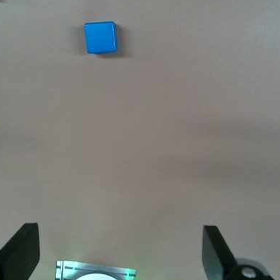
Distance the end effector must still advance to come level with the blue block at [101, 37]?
0.332 m
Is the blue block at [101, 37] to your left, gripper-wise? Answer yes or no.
Yes
